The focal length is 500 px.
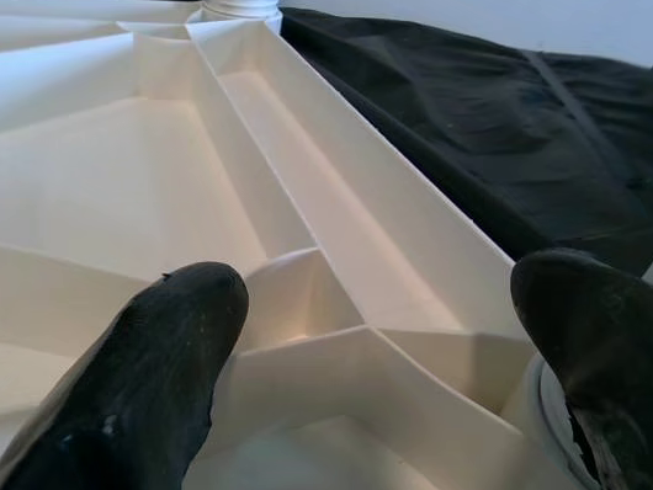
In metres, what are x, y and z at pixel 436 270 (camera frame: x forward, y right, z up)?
(0.168, 0.037, -0.008)

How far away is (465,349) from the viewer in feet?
0.412

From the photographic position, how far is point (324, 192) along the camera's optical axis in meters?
0.215

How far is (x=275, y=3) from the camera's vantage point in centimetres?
34.9

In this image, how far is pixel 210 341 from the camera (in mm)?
82

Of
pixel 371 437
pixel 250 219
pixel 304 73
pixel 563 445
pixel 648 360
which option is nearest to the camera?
pixel 648 360

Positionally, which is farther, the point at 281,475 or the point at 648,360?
the point at 281,475

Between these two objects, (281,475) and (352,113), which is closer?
(281,475)

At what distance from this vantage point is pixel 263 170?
18.6 centimetres

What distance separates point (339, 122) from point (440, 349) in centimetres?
13.7

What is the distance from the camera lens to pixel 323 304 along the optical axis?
0.141 m

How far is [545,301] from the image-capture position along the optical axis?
0.297 ft

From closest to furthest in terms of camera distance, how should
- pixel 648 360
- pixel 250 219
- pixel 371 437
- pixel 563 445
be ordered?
1. pixel 648 360
2. pixel 563 445
3. pixel 371 437
4. pixel 250 219

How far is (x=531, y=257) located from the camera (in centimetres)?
9.9

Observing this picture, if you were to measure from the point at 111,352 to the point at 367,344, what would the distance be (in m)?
0.065

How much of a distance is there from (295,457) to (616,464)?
3.00 inches

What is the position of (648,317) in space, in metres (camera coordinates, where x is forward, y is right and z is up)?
(0.066, 0.044, -0.010)

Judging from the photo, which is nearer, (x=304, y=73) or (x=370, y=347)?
(x=370, y=347)

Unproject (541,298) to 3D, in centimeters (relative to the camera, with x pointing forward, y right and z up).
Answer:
(9.2, 4.0, -1.0)

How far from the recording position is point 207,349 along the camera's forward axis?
8.0cm

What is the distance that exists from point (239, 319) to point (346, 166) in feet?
0.442

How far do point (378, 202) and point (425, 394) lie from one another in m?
0.099

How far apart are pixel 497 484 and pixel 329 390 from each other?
0.043 m
